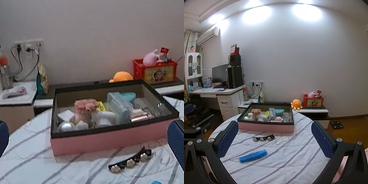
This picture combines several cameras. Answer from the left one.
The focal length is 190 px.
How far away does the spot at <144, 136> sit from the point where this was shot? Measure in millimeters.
396 mm.
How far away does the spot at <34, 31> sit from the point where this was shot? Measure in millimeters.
1428 mm.
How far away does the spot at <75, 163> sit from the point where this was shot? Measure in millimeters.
361 mm.
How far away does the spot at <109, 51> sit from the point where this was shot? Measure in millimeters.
1551 mm.
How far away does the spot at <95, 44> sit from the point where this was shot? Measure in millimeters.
1515 mm.
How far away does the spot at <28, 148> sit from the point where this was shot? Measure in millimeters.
397 mm.
